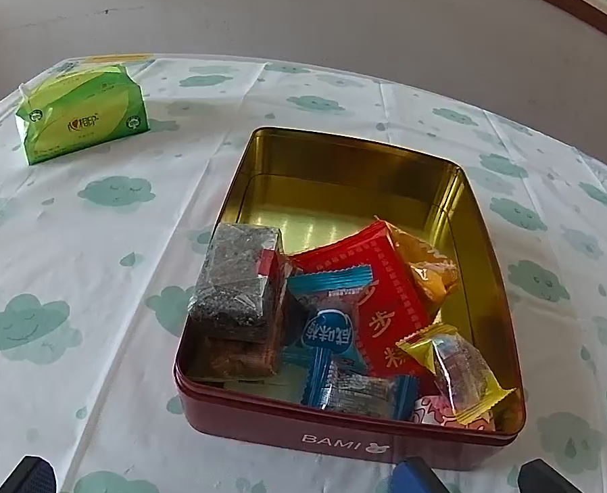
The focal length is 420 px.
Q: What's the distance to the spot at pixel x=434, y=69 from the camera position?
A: 114.4 cm
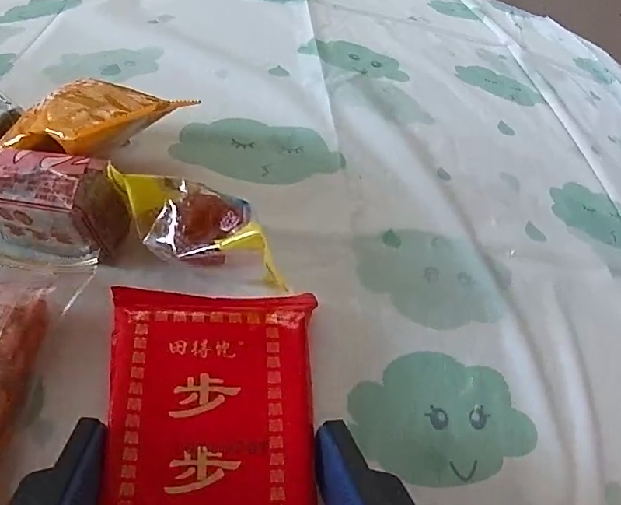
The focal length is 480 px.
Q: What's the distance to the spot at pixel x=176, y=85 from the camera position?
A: 22.8 cm
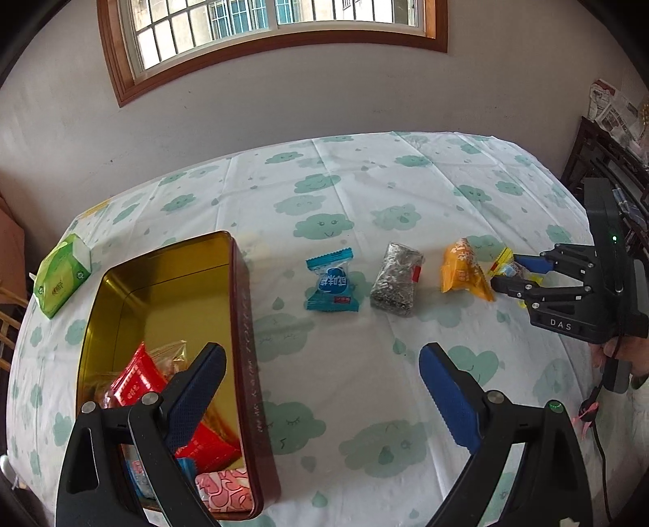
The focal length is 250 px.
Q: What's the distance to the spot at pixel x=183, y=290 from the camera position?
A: 24.3 cm
